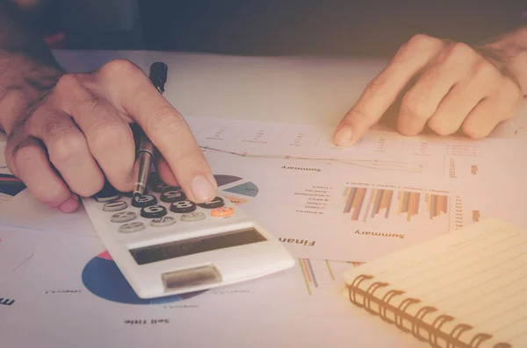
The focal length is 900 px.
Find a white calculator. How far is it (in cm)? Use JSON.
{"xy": [181, 241], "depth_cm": 51.4}
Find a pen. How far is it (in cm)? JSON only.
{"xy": [144, 140], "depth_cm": 58.8}
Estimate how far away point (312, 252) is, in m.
0.519
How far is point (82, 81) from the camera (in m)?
0.615
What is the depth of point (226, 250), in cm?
50.1
